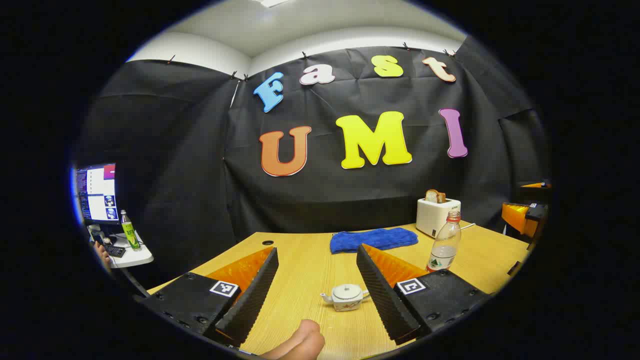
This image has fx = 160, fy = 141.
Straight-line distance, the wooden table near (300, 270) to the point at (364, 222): 0.394 m.
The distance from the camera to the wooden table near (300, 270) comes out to 0.407 m.
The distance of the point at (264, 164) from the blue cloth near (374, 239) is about 0.674 m.
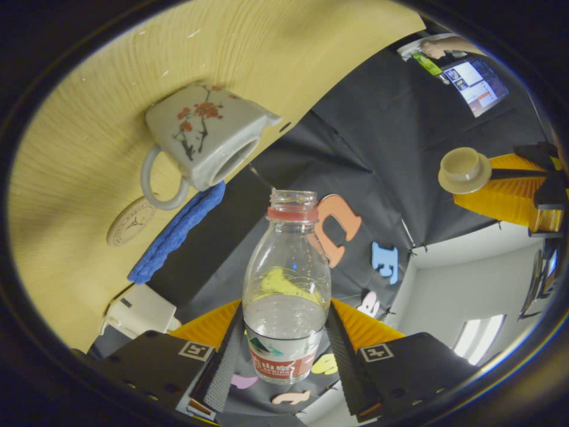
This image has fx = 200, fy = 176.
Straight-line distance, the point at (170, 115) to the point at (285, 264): 0.155 m.
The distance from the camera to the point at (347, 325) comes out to 0.092 m.
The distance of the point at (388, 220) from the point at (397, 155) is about 0.585 m.
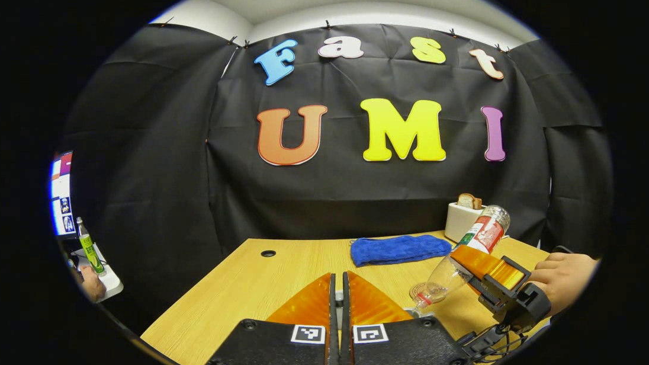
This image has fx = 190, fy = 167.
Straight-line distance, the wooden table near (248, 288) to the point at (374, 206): 0.524 m.
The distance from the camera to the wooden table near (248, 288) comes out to 0.366 m.
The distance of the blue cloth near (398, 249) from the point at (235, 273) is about 0.489 m.
